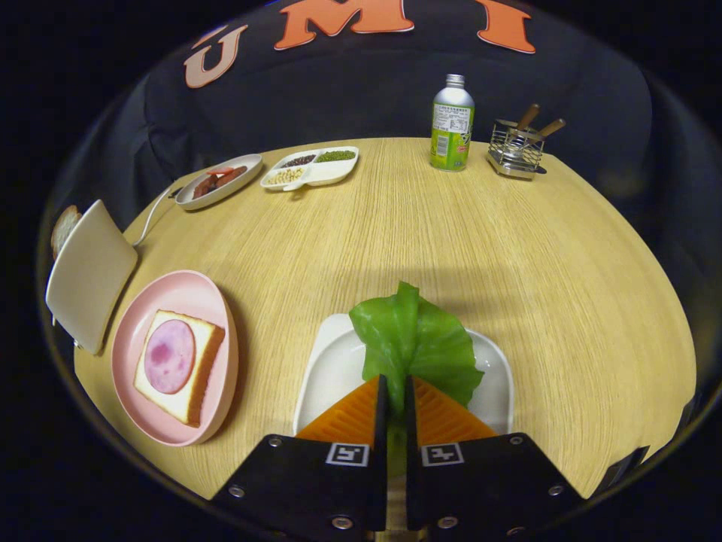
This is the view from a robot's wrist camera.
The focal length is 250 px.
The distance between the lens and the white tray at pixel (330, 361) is 172 millimeters.
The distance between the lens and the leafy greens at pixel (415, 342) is 144 millimeters.
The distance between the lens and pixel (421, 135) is 539 millimeters.
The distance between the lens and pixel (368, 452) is 61 millimeters.
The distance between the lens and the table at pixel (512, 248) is 219 millimeters.
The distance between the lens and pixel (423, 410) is 96 millimeters.
